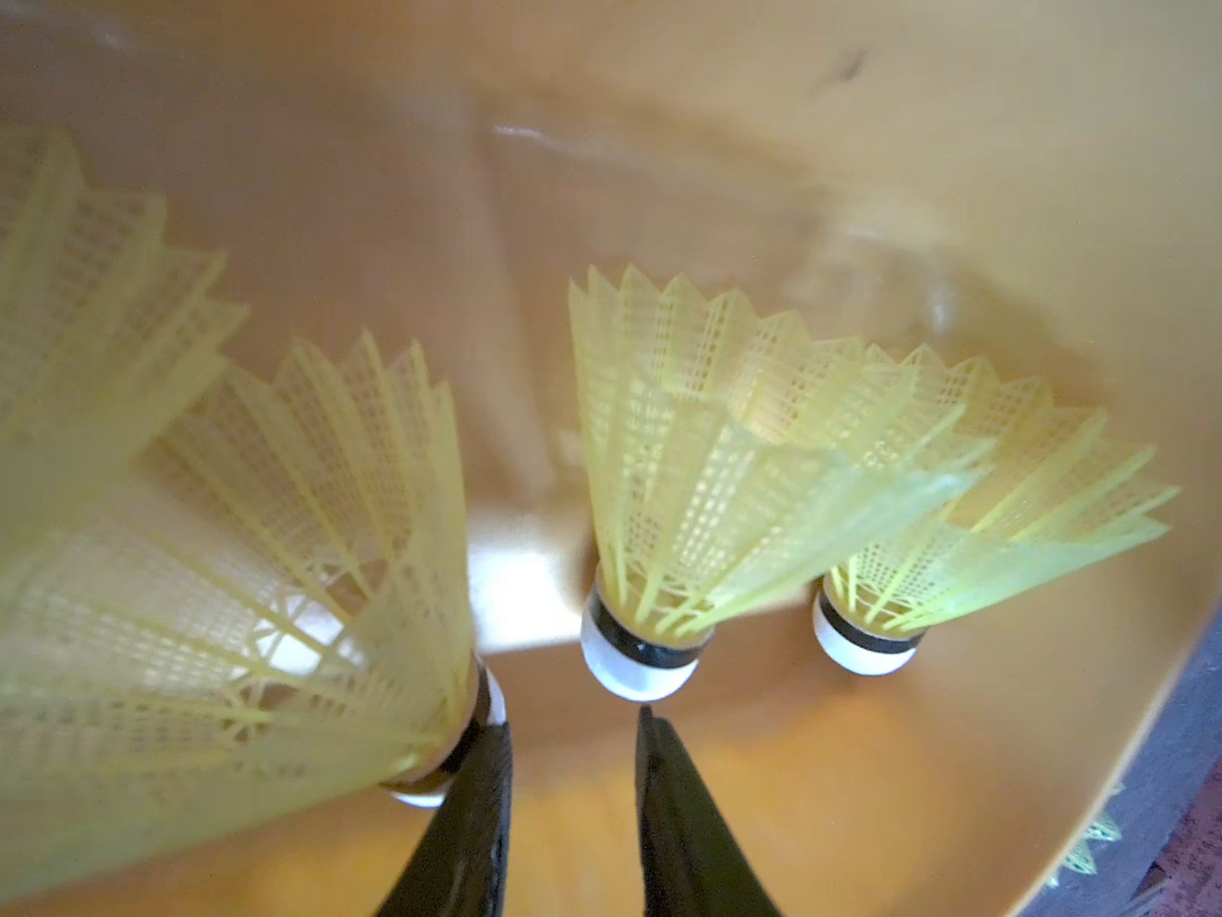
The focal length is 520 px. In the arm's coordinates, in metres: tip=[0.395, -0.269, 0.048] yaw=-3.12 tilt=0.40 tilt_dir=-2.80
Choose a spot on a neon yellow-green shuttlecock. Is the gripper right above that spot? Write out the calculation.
Neon yellow-green shuttlecock: pixel (1057, 510)
Spot straight below the gripper: (528, 643)
Gap right in the picture ≈ 0.098 m
Gap up in the picture ≈ 0.035 m
Picture right, in the arm's axes = (cos(yaw), sin(yaw)) = (cos(-3.12), sin(-3.12)) = (-1.000, -0.022)
Picture up, in the arm's axes = (-sin(yaw), cos(yaw)) = (0.022, -1.000)
Move = gap right × picture right + gap up × picture up = 0.098 × (-1.000, -0.022) + 0.035 × (0.022, -1.000) = (-0.097, -0.037) m
New position = tip + move = (0.395, -0.269) + (-0.097, -0.037) = (0.298, -0.306) m
Distance to move = √((-0.097)² + (-0.037)²) = 0.104 m
Lined up (within 0.02 m)? 0.104 ≥ 0.02, so no
